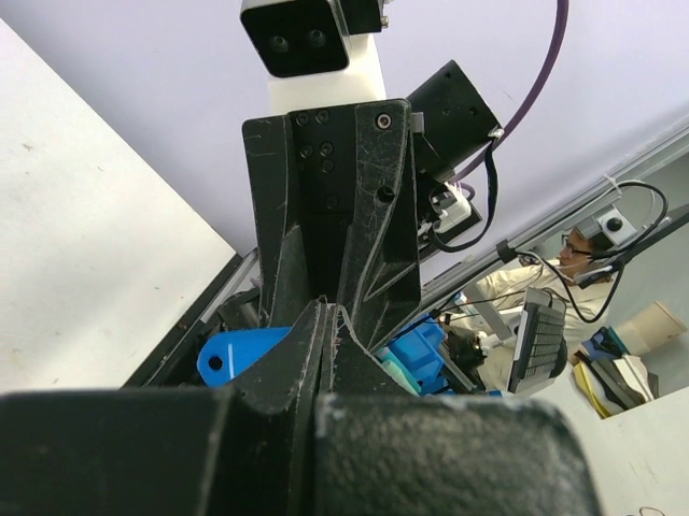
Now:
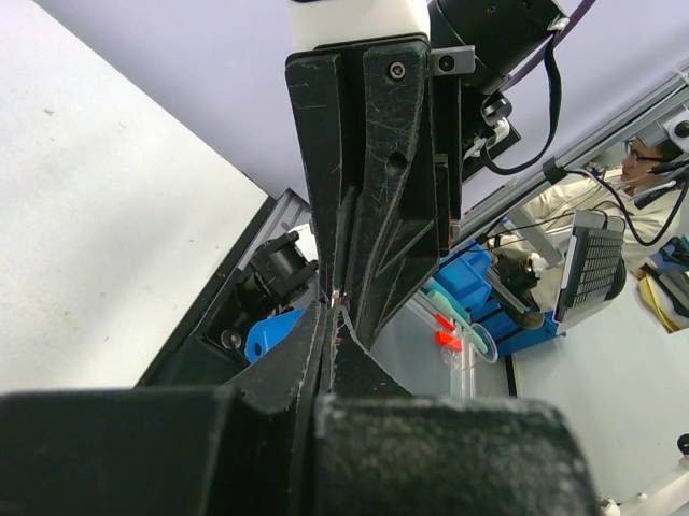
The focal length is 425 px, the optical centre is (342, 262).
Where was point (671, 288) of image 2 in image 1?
[602, 375]
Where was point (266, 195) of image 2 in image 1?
[234, 252]
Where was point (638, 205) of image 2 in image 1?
[581, 286]
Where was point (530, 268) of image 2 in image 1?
[477, 346]
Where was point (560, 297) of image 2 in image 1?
[513, 368]
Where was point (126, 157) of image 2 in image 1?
[100, 199]
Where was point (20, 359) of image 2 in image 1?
out of view
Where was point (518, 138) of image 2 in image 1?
[478, 219]
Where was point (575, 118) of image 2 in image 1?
[524, 207]
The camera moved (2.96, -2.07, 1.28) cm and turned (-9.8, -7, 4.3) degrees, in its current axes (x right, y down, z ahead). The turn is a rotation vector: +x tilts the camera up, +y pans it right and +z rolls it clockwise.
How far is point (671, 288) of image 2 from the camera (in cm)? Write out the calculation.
In image 1: (602, 375)
Lens distortion: small
With the camera's turn undone = (602, 375) rotated by (9.8, 7, -4.3) degrees = (676, 284)
Shift in x = 676 - 671 = 5 px, too small to triangulate
Estimated depth ~ 227.1 cm
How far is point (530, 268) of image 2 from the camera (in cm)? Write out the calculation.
In image 1: (477, 346)
Lens distortion: small
With the camera's turn undone = (477, 346) rotated by (9.8, 7, -4.3) degrees = (537, 262)
Shift in x = 537 - 530 = 7 px, too small to triangulate
Estimated depth ~ 142.8 cm
